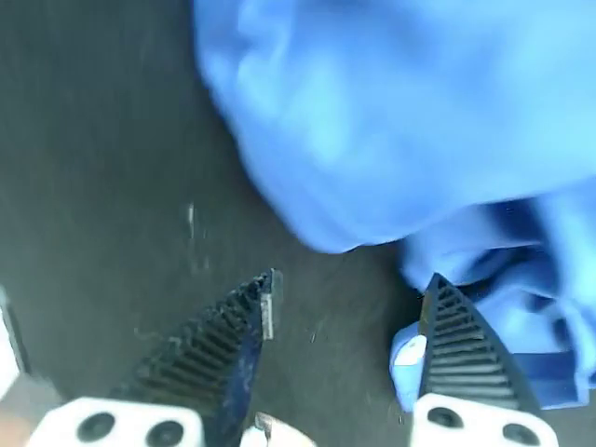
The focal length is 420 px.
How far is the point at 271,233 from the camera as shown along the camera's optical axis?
209 mm

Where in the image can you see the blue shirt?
(419, 122)

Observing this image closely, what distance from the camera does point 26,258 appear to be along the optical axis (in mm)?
225

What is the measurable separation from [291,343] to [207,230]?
0.083m

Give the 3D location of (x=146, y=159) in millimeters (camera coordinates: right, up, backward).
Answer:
(-68, 27, -196)

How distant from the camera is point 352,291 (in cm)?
22.2

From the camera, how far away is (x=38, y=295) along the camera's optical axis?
0.775ft

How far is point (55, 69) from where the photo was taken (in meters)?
0.178

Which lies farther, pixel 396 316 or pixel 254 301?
pixel 396 316

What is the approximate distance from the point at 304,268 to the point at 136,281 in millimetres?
92

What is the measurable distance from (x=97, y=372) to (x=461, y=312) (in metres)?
0.235

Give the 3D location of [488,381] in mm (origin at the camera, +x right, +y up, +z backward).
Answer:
(40, -34, -87)

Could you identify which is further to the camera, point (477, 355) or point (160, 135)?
point (160, 135)

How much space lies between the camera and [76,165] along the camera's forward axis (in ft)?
0.653

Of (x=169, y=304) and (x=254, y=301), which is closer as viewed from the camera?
(x=254, y=301)

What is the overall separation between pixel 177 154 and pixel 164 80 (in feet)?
0.106

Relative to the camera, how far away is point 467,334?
0.100 meters

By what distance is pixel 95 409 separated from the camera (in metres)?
0.076
